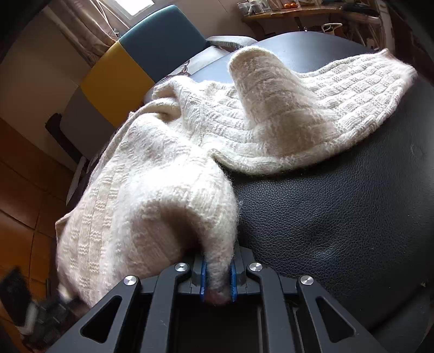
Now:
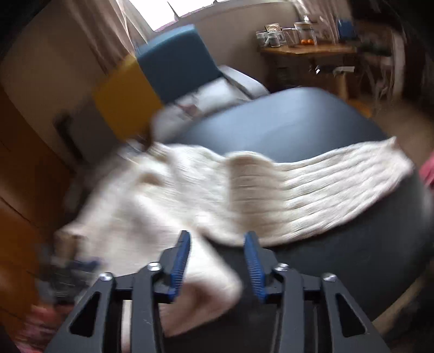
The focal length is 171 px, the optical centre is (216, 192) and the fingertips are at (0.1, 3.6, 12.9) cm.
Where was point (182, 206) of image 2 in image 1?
[194, 133]
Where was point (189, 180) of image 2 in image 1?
[197, 103]
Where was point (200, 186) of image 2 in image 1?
[211, 109]
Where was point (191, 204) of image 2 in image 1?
[204, 129]
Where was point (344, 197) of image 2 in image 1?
[373, 92]
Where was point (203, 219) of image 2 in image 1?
[221, 145]
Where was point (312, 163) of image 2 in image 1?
[321, 73]
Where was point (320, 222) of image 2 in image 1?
[368, 116]
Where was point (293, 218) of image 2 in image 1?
[338, 117]
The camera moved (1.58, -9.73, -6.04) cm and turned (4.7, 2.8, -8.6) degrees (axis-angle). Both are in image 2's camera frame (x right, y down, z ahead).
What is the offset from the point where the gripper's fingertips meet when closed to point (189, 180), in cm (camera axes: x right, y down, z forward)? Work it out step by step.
Match in image 1: (197, 103)
Lens distortion: too large to triangulate
Estimated depth ≈ 34.0 cm
Right of the camera = (x - centre x) · depth / focal length = (189 - 216) · 34.0 / 171 = -5.4 cm
Down from the camera = (y - centre y) · depth / focal length = (180 - 192) · 34.0 / 171 = -2.4 cm
From the fingertips = (right, down, depth) - fingertips = (-5.4, -2.4, 34.0) - (0.1, 3.6, 12.9) = (-5.5, -6.0, 21.1) cm
Between the fingers? no
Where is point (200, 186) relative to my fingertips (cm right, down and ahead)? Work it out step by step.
Match in image 1: (211, 109)
Lens distortion: too large to triangulate
Estimated depth ≈ 32.1 cm
Right of the camera = (x - centre x) · depth / focal length = (200 - 216) · 32.1 / 171 = -3.0 cm
Down from the camera = (y - centre y) · depth / focal length = (186 - 192) · 32.1 / 171 = -1.1 cm
From the fingertips = (right, down, depth) - fingertips = (-3.0, -1.1, 32.1) - (0.1, 3.6, 12.9) = (-3.1, -4.7, 19.2) cm
Between the fingers? no
